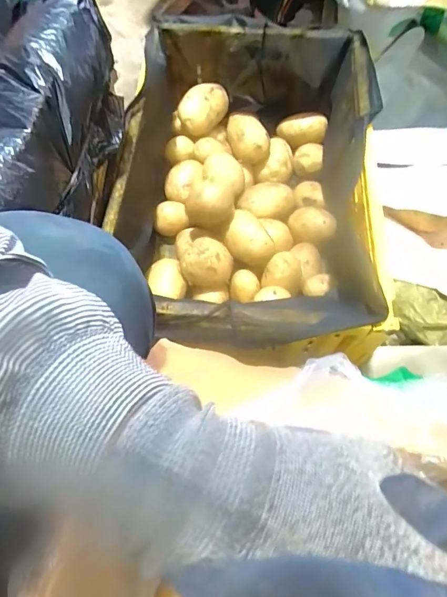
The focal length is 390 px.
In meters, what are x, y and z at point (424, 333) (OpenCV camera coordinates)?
(0.308, 0.054, 0.604)

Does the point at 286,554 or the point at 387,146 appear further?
the point at 387,146

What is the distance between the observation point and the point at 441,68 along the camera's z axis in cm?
84.7

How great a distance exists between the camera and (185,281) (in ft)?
2.300

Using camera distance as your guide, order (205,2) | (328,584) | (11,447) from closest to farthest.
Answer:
(328,584)
(11,447)
(205,2)

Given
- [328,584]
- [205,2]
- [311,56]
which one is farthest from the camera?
[205,2]

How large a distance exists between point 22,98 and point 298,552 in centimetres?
49.6

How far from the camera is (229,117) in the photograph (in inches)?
33.89

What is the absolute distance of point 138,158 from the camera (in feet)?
2.129

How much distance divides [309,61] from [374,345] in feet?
1.897

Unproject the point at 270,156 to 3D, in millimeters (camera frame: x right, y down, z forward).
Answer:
(93, -283, 787)

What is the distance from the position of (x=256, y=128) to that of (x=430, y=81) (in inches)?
16.87

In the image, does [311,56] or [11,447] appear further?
[311,56]

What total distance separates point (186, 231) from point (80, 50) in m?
0.336

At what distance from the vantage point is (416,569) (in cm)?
10.6

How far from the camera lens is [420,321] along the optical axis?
23.38 inches

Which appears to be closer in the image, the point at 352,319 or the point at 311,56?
the point at 352,319

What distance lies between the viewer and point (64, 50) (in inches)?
18.33

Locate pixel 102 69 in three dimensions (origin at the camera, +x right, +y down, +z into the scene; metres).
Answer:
(-0.151, -0.287, 0.494)

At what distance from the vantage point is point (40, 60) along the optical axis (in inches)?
17.49

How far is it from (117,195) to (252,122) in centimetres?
36.6

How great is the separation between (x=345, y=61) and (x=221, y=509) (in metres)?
0.839

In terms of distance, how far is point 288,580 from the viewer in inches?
4.18
